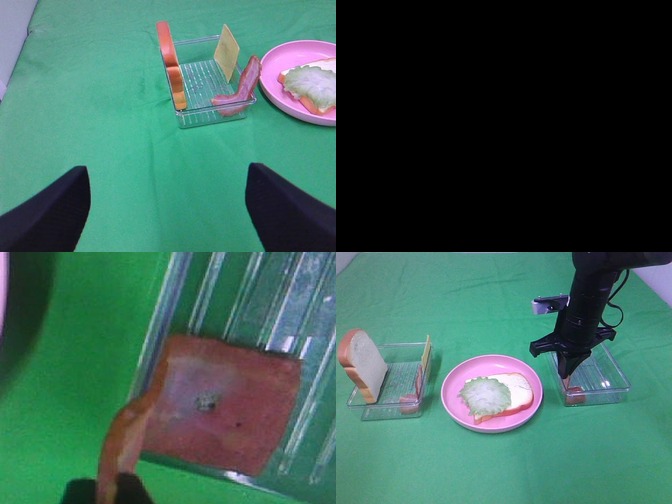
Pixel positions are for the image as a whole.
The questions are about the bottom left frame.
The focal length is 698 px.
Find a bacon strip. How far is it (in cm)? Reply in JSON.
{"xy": [223, 402], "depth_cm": 21.4}
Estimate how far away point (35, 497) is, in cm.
24.5
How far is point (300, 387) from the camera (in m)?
0.221
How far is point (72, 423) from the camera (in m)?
0.234
